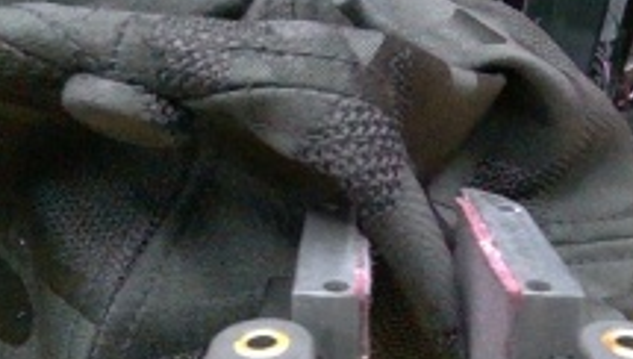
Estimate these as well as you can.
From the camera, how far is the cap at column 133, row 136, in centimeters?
The cap at column 133, row 136 appears at a camera distance of 9.9 centimeters.
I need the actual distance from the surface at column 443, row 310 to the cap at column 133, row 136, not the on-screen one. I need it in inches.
The direct distance between the surface at column 443, row 310 and the cap at column 133, row 136 works out to 2.1 inches.
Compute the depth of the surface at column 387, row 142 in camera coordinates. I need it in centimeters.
From the viewpoint of this photo, the surface at column 387, row 142 is 9.5 centimeters away.
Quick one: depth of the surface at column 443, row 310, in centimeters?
The surface at column 443, row 310 is at a depth of 9.4 centimeters.
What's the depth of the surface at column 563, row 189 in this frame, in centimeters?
In this image, the depth of the surface at column 563, row 189 is roughly 12.4 centimeters.
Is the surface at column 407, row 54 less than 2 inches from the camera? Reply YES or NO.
NO
